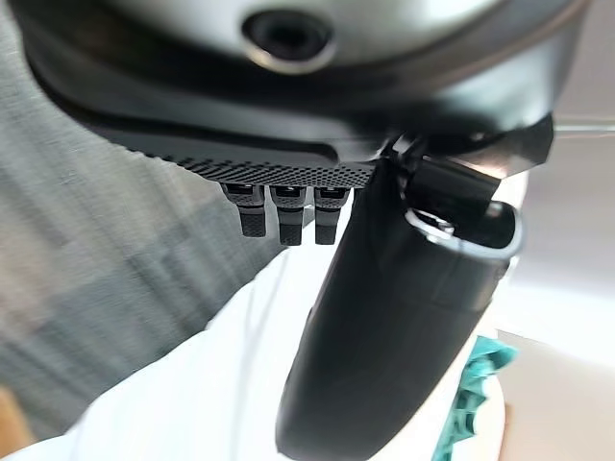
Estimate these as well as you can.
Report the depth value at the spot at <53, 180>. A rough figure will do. 20 inches
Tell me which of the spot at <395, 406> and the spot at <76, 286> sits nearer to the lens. the spot at <395, 406>
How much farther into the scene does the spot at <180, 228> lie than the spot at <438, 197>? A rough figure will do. 26 inches
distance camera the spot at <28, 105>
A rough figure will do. 18 inches
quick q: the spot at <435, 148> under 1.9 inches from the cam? no
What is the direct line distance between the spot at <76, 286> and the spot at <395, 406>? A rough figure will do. 28 inches
